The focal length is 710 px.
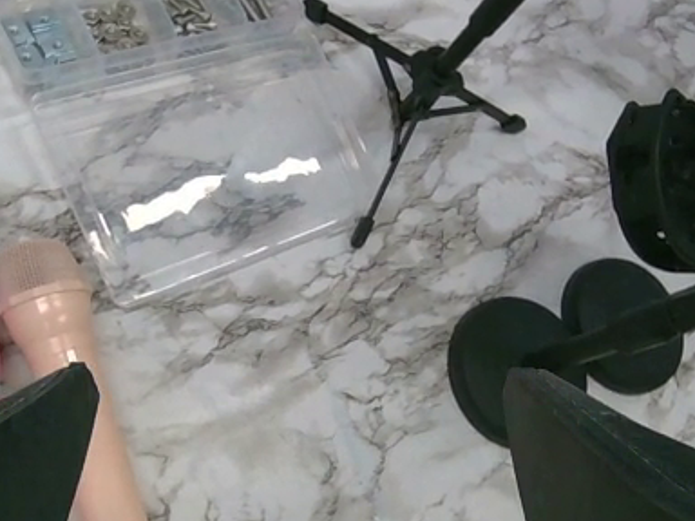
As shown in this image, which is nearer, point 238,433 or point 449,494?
point 238,433

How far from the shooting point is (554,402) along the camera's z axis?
12.1 centimetres

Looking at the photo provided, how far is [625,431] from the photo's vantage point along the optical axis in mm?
104

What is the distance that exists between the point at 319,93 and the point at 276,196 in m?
0.10

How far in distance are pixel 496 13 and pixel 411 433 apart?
0.26m

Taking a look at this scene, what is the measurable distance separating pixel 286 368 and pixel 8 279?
170 millimetres

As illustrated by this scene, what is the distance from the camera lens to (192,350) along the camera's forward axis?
42.2 centimetres

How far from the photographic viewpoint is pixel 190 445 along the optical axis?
40.1cm

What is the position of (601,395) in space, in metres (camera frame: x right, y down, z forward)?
(0.191, 0.102, 0.532)

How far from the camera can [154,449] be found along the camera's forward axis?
39.3 centimetres

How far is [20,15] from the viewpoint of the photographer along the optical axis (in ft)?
1.47

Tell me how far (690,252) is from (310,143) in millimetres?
271

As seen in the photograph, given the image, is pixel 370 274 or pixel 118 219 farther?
pixel 370 274

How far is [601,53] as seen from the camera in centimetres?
67.3

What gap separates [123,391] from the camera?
398 mm

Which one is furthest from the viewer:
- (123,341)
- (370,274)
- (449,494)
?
(370,274)

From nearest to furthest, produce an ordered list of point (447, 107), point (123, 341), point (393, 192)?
point (123, 341)
point (393, 192)
point (447, 107)

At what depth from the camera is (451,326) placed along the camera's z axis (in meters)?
0.50

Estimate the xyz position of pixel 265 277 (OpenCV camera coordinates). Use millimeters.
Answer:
(-53, 11, 458)

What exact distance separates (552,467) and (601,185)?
21.03 inches

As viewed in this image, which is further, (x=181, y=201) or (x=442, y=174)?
(x=442, y=174)

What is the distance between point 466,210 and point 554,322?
0.11 metres

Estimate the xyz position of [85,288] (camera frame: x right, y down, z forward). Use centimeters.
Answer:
(-13.9, 1.5, 37.3)
